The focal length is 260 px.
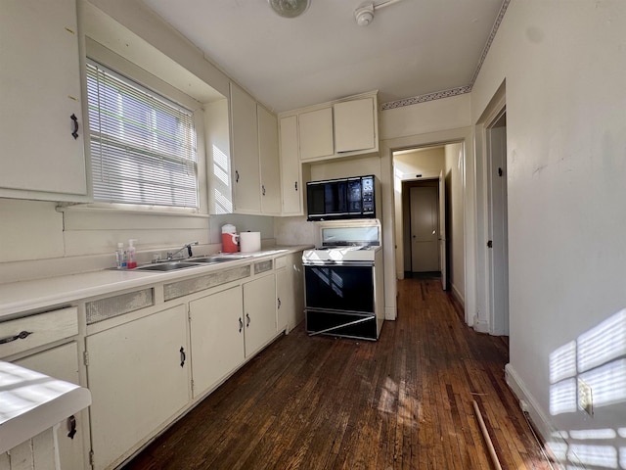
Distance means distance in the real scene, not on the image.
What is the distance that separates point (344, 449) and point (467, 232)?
2.40 metres

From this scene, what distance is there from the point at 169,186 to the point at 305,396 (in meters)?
1.95

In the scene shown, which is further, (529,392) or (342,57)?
(342,57)

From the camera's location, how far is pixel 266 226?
3512 mm

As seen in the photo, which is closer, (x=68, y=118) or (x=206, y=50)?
(x=68, y=118)

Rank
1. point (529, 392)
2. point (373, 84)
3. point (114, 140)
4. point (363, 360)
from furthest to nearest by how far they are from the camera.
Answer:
1. point (373, 84)
2. point (363, 360)
3. point (114, 140)
4. point (529, 392)

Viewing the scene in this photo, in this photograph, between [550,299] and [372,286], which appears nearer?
[550,299]

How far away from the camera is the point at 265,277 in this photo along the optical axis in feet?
8.06

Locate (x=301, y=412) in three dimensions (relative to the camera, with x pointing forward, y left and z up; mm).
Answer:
(1646, 70, -1102)

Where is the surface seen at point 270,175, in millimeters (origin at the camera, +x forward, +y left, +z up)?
(3156, 507, 705)

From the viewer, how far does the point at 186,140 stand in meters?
2.41

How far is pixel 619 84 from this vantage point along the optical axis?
0.88 meters

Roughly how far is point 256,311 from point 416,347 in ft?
4.91

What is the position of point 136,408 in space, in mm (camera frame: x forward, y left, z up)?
(1317, 878, -863)

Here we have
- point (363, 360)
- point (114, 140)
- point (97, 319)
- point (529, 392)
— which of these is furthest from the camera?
point (363, 360)

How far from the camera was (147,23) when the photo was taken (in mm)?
1712

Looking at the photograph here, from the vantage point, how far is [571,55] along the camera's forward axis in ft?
3.65

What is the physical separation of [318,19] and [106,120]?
1.60 meters

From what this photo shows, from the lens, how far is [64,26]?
1.31 metres

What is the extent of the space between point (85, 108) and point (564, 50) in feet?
7.63

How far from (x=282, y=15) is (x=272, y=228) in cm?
237

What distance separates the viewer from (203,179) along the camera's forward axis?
254cm

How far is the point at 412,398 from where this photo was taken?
5.72ft
